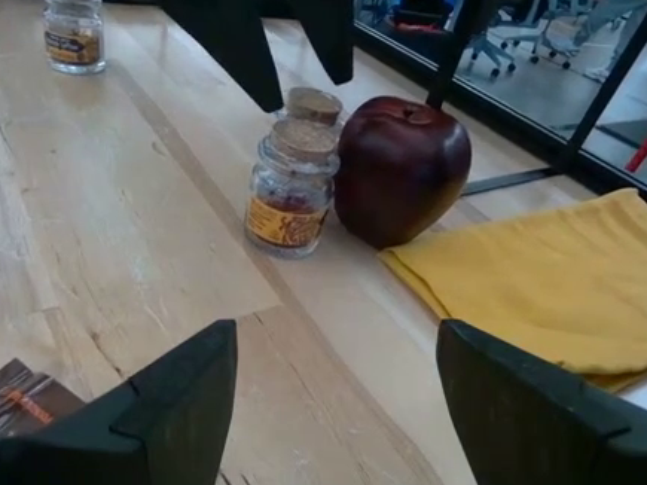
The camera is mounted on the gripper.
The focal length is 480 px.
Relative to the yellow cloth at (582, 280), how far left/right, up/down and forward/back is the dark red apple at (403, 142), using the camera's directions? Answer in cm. 11.4 left, 6.6 up, 5.1 back
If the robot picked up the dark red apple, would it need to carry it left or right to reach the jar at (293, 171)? left
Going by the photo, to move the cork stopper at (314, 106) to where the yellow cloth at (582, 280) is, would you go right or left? right
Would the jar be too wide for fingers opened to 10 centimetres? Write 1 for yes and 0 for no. 0
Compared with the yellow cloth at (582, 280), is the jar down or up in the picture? up
